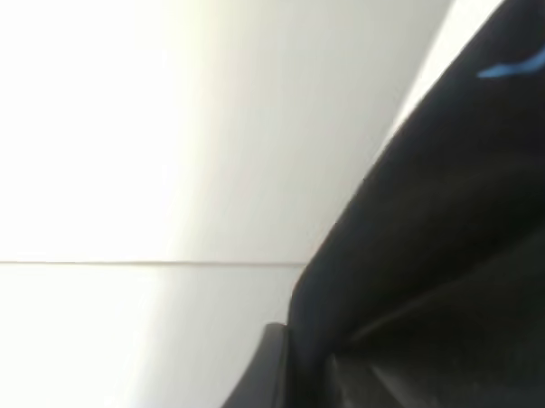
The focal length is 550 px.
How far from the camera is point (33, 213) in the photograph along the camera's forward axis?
0.431 m

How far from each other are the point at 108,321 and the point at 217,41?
0.958 ft

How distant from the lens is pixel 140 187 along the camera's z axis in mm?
447

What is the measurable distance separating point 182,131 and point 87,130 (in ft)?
0.217

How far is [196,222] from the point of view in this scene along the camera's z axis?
1.644ft

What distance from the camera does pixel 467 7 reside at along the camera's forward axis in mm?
367

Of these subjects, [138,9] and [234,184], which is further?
[234,184]

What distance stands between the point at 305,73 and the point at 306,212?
5.53 inches

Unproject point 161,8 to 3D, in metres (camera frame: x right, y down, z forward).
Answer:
(-0.067, -0.118, 0.334)

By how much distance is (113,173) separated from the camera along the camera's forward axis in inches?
16.80

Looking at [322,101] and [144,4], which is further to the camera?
[322,101]

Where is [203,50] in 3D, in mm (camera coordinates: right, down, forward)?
(-46, -103, 369)

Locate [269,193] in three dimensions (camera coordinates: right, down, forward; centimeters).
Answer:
(-0.2, -0.9, 49.8)

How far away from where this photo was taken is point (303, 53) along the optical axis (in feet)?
1.361

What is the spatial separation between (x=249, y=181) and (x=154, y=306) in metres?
0.163

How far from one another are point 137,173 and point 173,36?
0.125m

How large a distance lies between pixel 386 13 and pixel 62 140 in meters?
0.251

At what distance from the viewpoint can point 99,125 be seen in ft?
1.262

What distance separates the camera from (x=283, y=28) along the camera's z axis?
392 millimetres

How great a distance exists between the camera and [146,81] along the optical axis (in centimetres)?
36.4
